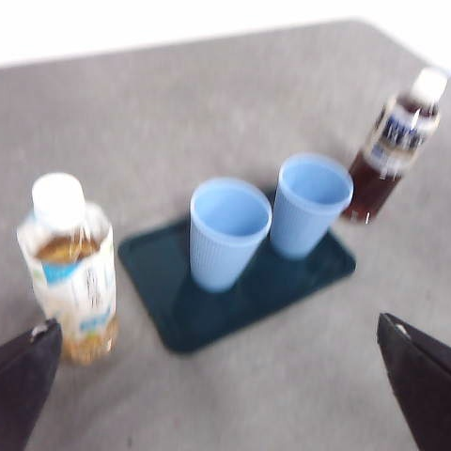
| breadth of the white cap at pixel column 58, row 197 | 3.5cm |
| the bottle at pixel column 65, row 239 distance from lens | 29.9cm |
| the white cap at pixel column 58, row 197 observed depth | 27.8cm |
